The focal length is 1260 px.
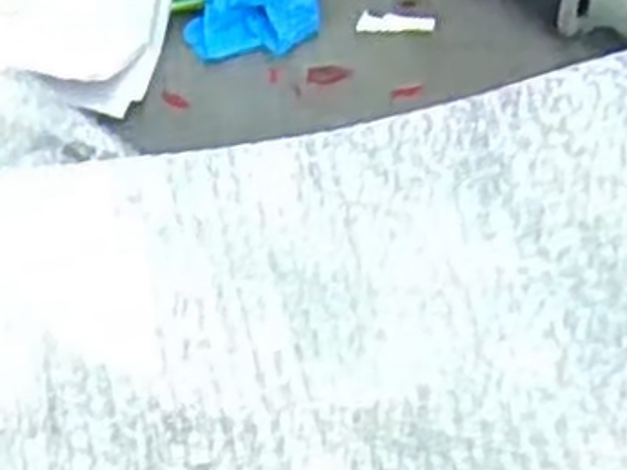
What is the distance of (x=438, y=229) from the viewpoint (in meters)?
0.622

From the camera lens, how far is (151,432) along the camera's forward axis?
1.802ft

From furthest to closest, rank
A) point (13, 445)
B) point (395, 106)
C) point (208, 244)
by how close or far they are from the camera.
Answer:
point (395, 106)
point (208, 244)
point (13, 445)

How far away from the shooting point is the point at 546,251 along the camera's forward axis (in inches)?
24.08

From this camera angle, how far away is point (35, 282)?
1.919 feet

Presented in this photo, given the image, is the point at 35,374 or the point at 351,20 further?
the point at 351,20

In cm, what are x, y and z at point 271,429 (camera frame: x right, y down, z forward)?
(-1.8, 8.5, 55.5)

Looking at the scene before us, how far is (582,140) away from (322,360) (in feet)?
0.555

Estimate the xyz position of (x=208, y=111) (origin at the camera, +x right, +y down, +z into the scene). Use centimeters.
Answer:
(-5.6, -6.6, 67.8)

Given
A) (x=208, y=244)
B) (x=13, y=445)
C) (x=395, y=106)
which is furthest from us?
(x=395, y=106)

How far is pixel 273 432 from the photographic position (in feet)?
1.818

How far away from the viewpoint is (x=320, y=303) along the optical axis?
595 mm

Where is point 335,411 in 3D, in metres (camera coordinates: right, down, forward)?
(0.009, 0.078, 0.564)

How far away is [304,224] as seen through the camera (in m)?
0.621

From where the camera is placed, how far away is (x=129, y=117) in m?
0.668

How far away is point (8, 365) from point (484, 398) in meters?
0.212

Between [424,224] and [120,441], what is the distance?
18.3cm

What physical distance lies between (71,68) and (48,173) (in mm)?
63

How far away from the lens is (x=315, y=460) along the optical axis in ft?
1.800

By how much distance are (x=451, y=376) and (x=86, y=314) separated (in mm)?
168

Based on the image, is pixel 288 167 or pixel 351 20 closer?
pixel 288 167

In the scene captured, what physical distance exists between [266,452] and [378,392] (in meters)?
0.059
